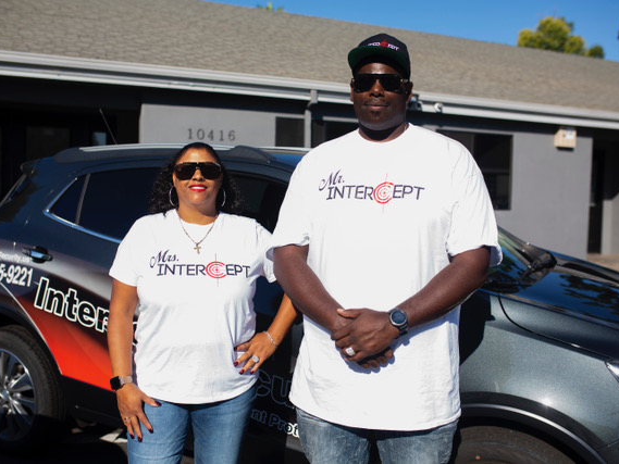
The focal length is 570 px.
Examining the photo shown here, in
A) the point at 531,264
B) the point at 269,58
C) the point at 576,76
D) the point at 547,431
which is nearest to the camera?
the point at 547,431

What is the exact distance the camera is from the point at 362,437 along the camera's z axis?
1787mm

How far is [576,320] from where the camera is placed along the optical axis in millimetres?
2159

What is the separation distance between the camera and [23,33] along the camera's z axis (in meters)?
7.98

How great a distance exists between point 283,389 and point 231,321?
0.56 metres

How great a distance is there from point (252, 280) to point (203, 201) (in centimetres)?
35

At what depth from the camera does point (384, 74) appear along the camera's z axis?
1.78 meters

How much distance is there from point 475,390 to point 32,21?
896cm

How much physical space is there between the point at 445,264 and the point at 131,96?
7.18 m

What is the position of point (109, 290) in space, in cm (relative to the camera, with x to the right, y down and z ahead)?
(-96, 28, 271)

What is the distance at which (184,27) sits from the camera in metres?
10.1

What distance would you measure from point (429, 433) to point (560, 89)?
37.0 feet

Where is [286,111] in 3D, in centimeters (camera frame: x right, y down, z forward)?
(-35, -185, 866)

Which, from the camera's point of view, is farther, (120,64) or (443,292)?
(120,64)

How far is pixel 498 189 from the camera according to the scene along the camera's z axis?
1022 cm

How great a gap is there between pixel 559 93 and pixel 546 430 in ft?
34.2

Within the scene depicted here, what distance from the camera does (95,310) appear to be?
2.76 m

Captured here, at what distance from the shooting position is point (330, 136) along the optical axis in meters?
9.34

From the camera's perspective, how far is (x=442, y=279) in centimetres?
165

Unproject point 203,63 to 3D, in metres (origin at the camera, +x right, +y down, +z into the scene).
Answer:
(-1.55, -2.47, 8.28)

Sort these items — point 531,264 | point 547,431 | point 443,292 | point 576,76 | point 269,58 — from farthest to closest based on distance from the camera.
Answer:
point 576,76 > point 269,58 > point 531,264 > point 547,431 > point 443,292

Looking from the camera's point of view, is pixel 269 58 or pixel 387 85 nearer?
pixel 387 85

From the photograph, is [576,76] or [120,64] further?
[576,76]
